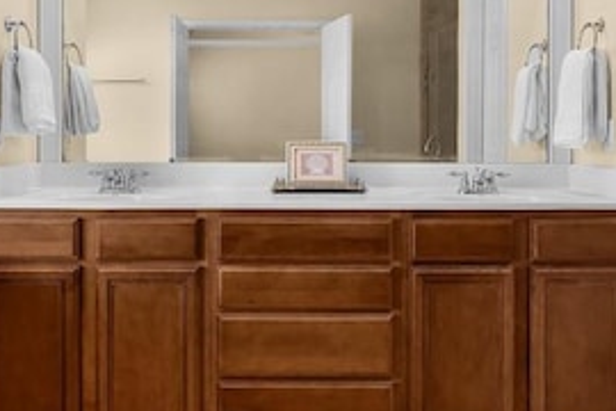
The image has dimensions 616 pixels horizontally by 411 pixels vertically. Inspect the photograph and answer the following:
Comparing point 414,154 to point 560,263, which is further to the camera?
point 414,154

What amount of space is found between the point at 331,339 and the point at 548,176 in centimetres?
113

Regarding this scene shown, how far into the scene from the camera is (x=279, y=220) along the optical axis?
8.21 feet

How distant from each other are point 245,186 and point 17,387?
1.08 meters

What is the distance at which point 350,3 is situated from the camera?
3030 mm

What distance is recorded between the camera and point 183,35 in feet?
9.85

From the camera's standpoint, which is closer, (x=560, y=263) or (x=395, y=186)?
(x=560, y=263)

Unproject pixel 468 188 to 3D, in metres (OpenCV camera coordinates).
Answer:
(0.60, -0.07, 2.98)

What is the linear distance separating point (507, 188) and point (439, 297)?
2.32 feet

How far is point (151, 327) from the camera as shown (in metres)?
2.52

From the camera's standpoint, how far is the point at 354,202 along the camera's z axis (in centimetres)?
251

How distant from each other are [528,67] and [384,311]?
1124 millimetres

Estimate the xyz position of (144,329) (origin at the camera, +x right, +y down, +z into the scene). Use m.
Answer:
(-0.51, 0.39, 2.52)

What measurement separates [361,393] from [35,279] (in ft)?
3.57

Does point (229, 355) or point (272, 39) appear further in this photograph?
point (272, 39)

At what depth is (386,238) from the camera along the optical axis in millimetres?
2512

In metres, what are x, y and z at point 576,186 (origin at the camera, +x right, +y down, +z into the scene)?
(1.00, -0.08, 2.98)

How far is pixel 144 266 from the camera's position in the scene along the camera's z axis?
8.24 ft

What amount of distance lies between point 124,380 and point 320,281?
69cm

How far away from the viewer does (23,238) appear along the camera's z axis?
2478mm

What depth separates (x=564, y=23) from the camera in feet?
9.84
